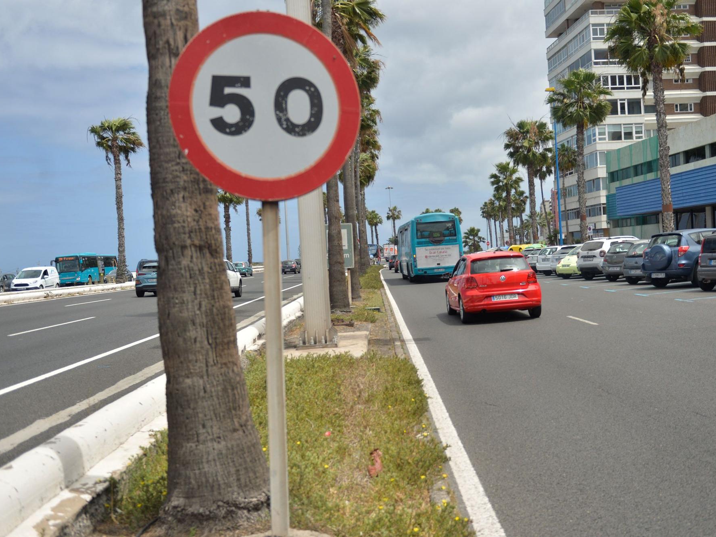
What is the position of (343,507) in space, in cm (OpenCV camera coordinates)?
(-9, 148, 416)

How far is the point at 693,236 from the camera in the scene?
21.7 metres

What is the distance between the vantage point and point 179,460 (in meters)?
3.70

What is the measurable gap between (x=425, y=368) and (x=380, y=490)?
5262 millimetres

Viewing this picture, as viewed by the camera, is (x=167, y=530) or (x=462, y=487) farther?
(x=462, y=487)

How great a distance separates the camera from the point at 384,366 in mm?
8892

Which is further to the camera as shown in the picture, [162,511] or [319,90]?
[162,511]

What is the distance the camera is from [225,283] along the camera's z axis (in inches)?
151

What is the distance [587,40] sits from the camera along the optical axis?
70.9m

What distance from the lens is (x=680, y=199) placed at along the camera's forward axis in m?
49.0

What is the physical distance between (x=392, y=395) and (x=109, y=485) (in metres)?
3.66

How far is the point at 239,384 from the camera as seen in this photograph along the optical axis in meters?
3.83

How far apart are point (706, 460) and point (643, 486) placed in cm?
77

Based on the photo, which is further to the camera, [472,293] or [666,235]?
[666,235]

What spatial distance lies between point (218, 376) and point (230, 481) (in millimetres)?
569

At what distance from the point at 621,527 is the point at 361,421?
9.03ft

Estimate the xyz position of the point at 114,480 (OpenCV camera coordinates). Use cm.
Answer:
(-151, 131, 417)

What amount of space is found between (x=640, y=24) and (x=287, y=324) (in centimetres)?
2794

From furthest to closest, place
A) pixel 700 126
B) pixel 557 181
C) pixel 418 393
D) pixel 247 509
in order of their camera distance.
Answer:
pixel 557 181 > pixel 700 126 > pixel 418 393 > pixel 247 509

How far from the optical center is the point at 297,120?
9.93 ft

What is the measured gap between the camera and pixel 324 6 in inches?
623

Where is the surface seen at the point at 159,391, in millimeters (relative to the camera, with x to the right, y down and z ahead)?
(-1863, 1153, 6316)

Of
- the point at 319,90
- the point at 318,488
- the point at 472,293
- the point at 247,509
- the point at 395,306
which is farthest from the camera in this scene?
the point at 395,306
